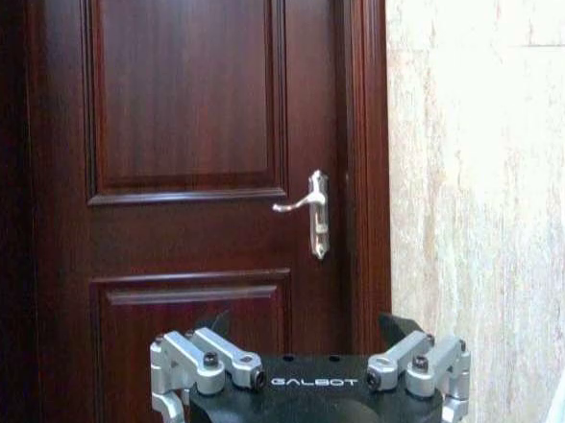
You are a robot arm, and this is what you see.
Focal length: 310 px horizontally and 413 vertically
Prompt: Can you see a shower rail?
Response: No.

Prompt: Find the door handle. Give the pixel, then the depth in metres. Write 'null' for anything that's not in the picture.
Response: (316, 199), 0.665 meters

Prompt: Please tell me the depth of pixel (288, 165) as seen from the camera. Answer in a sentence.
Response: The depth of pixel (288, 165) is 0.699 meters.

